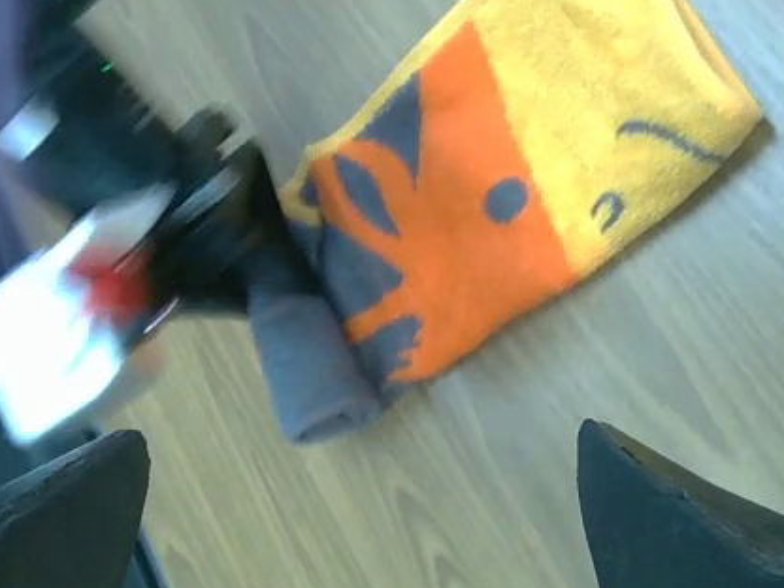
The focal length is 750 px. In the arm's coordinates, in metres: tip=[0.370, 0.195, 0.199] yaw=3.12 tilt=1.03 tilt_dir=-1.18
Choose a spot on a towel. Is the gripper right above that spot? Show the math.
Towel: at (573, 100)
Where the gripper would land: (622, 404)
Error right in the image ≈ -0.014 m
Error up in the image ≈ 0.120 m
Image right, in the arm's axes = (cos(yaw), sin(yaw)) = (cos(3.12), sin(3.12)) = (-1.000, 0.022)
Image up, in the arm's axes = (-sin(yaw), cos(yaw)) = (-0.022, -1.000)
Move = error right · image right + error up · image up = -0.014 · (-1.000, 0.022) + 0.120 · (-0.022, -1.000) = (0.011, -0.120) m
Goal = tip + move = (0.370, 0.195) + (0.011, -0.120) = (0.381, 0.075) m
Distance to move = √(0.011² + (-0.120)²) = 0.121 m
Lined up (within 0.02 m)? 0.121 ≥ 0.02, so no
